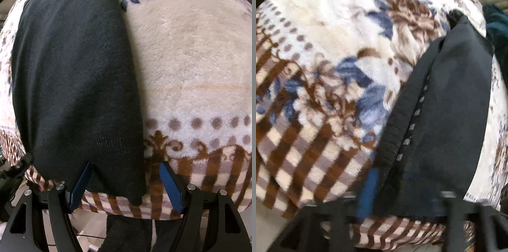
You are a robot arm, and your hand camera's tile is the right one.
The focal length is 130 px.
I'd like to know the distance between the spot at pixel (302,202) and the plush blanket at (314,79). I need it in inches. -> Around 5.6 inches.
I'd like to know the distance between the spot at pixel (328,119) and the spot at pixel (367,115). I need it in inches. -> Around 1.9 inches.
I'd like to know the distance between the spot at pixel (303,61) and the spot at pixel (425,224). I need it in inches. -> Around 13.0 inches.
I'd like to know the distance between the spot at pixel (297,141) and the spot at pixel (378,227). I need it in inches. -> Around 6.4 inches.
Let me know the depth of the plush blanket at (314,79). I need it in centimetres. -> Close to 12.8 centimetres.
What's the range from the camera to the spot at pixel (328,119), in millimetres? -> It's roughly 137 millimetres from the lens.
